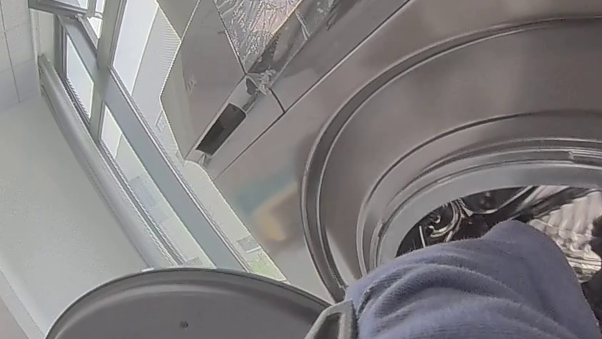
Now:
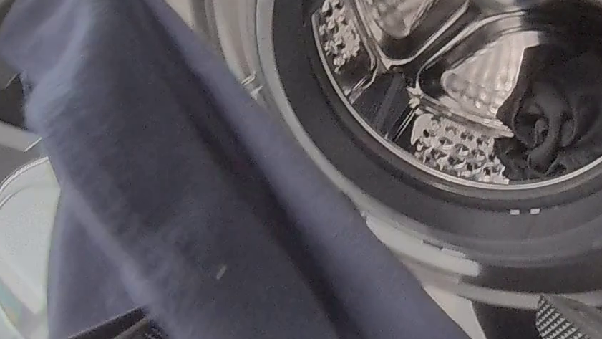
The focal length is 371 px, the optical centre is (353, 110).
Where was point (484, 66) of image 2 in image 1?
[570, 217]
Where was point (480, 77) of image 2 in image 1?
[565, 227]
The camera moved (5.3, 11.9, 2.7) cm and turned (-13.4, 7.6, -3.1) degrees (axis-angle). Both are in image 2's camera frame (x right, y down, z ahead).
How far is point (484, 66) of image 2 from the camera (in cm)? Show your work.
Match in image 1: (570, 217)
Lens distortion: too large to triangulate
Depth by eye ≈ 54.0 cm
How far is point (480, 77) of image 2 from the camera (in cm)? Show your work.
Match in image 1: (565, 227)
Lens distortion: too large to triangulate
Depth by eye ≈ 55.2 cm
